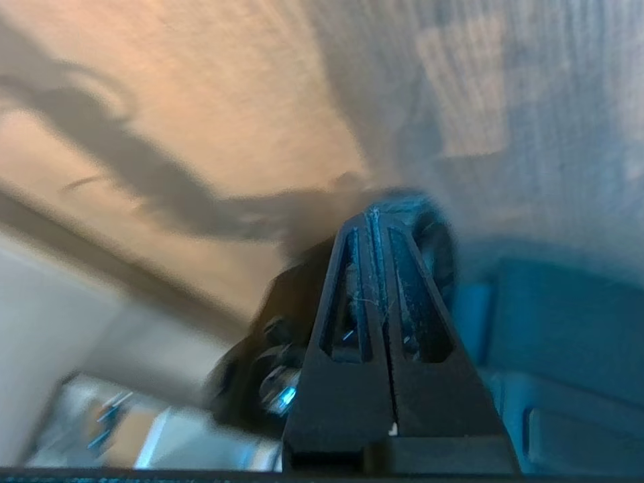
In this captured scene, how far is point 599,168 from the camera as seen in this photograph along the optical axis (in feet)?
1.067

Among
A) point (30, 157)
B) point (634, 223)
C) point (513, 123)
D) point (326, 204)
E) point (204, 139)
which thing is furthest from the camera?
point (30, 157)

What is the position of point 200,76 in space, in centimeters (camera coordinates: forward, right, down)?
(36.5, -10.2, -13.8)

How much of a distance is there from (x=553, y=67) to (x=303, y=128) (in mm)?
204

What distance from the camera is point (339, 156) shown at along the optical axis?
0.410 metres

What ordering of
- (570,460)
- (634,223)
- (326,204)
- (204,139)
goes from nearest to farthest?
(570,460) < (634,223) < (204,139) < (326,204)

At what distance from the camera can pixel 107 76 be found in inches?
15.80

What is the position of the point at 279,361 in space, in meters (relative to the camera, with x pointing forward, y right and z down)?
(0.369, -0.036, 0.103)

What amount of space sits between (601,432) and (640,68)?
0.225 metres

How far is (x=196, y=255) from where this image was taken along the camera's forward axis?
2.509 feet

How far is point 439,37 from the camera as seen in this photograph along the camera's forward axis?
26.9 centimetres

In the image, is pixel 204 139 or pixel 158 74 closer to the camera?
pixel 158 74

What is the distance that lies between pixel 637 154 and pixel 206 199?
0.470 meters

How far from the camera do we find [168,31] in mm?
331

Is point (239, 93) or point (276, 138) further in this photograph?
point (276, 138)

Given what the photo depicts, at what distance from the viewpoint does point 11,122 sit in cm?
52.7

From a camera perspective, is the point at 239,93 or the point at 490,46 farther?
the point at 239,93

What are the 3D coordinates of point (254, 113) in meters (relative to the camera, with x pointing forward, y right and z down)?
(0.389, -0.060, -0.114)

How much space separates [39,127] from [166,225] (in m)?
0.224

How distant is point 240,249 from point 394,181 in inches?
13.93

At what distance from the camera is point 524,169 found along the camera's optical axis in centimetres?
35.2

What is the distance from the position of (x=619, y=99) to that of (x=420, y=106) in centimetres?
12.9

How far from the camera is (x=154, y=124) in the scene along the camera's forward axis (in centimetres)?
45.0
